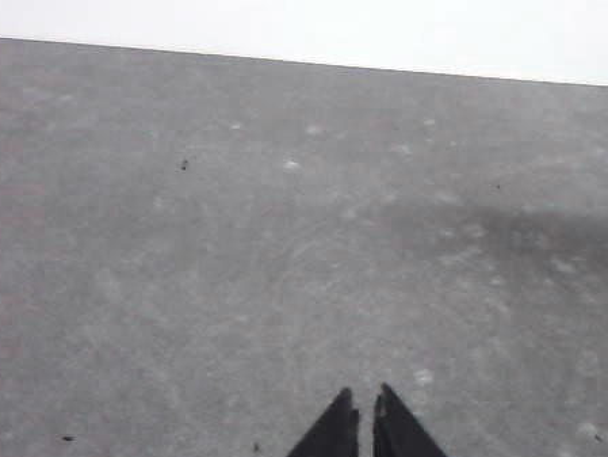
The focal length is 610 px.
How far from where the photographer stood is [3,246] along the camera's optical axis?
0.367m

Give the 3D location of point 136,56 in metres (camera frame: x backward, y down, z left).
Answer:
(-0.692, -0.183, 0.177)

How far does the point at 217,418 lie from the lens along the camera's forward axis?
261 millimetres

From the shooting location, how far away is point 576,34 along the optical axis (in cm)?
69.4

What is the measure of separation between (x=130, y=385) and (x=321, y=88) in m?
0.435

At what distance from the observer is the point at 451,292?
0.347m

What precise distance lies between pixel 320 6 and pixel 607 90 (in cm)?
35.1

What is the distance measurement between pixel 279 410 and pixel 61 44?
577mm

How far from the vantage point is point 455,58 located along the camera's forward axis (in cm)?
71.3

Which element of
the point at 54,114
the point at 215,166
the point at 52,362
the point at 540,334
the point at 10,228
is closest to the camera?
the point at 52,362

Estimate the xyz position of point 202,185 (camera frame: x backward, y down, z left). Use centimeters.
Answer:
(-44.5, -3.0, 7.1)

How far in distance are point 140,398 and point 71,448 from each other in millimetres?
33

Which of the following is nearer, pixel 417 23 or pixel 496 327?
pixel 496 327

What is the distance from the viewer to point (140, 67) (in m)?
0.660

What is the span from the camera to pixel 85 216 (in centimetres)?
39.9

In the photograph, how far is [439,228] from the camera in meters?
0.410

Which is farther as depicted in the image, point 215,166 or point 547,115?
point 547,115

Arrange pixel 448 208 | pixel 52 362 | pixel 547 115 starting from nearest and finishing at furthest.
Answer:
pixel 52 362 → pixel 448 208 → pixel 547 115

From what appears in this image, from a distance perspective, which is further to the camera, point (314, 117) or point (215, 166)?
point (314, 117)

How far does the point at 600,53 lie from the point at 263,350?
23.87 inches

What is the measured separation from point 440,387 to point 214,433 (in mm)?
104

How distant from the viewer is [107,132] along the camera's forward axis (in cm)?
51.5

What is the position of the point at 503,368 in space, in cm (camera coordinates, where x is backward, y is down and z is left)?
(-29.4, 6.9, -9.8)
